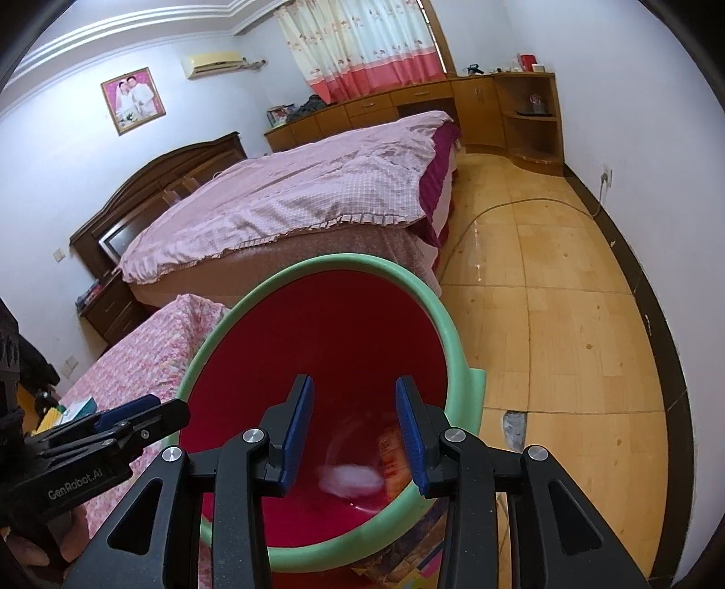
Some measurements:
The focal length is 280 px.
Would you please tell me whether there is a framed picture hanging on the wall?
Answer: Yes, a framed picture is hanging on the wall above the bed.
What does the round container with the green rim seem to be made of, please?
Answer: It seems to be made of plastic.
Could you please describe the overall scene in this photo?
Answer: The photo shows a bedroom with a large bed, a wooden headboard and a long run of wooden cabinets beneath a curtained window. In the foreground, black gripper jaws with blue tips are in front of a round container with a red interior and a green rim. A framed picture and an air conditioner are mounted on the pale walls.
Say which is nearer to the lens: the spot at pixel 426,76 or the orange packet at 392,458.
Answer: orange packet at 392,458
